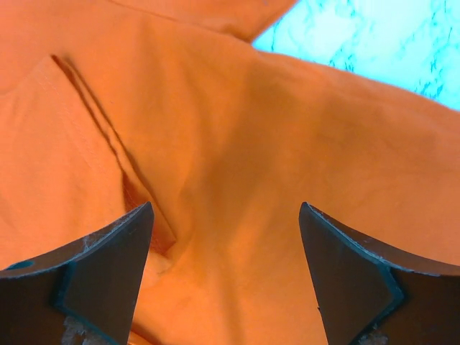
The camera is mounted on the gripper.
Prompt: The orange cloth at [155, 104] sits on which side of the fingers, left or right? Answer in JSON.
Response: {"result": "left"}

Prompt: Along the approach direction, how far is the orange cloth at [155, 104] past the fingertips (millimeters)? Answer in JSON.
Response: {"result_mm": 66}

